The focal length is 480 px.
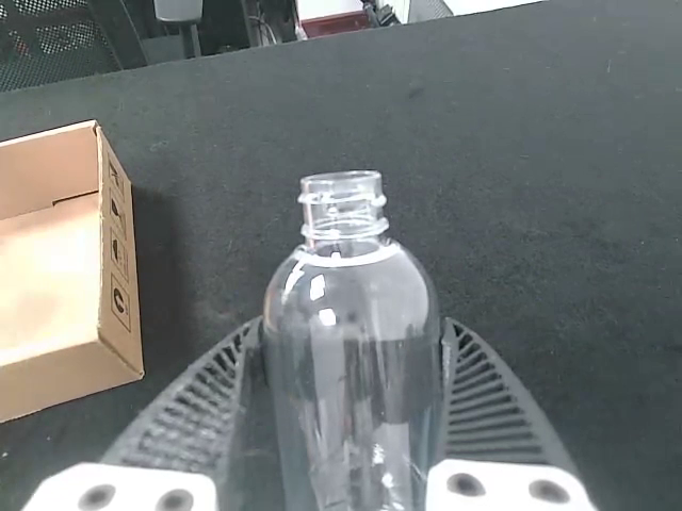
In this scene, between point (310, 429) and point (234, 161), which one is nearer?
point (310, 429)

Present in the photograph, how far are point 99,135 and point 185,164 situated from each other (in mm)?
57

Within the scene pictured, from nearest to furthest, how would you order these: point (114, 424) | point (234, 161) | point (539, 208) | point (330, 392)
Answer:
point (330, 392), point (114, 424), point (539, 208), point (234, 161)

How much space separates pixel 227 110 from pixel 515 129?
19.7 centimetres

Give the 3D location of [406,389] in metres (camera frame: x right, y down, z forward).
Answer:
(0.016, 0.031, 0.108)

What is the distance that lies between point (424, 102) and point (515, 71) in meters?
0.070

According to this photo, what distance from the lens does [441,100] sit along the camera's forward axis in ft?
1.087

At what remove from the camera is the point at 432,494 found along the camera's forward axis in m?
0.075

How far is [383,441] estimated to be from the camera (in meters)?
0.109

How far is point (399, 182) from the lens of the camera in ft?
0.972

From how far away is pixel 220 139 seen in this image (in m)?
0.331

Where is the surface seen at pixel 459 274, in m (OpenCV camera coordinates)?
(0.067, 0.013, 0.258)

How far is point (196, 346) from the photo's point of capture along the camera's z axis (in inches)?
9.79

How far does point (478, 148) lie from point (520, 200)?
0.151 feet

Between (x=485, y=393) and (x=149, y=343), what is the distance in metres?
0.200

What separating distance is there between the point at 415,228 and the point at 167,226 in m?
0.148

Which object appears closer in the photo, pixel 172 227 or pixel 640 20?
pixel 172 227

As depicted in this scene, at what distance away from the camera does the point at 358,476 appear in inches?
4.33

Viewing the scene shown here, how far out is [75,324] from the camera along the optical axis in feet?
0.854

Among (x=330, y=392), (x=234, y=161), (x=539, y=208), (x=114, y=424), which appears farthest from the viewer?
(x=234, y=161)

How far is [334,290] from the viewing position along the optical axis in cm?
10.5

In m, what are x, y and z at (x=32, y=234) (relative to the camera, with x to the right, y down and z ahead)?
(-0.184, -0.010, 0.296)

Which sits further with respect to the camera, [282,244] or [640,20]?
[640,20]
